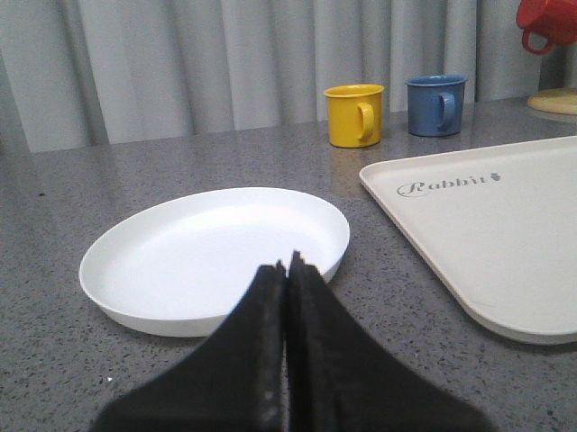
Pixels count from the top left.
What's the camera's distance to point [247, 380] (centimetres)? Estimated at 6.6 cm.
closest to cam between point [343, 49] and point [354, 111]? The closer one is point [354, 111].
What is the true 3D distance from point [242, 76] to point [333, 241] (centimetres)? Roughly 44.8 cm in a straight line.
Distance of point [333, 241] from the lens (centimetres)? About 32.5 cm.
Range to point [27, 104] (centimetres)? Its depth is about 67.5 cm.
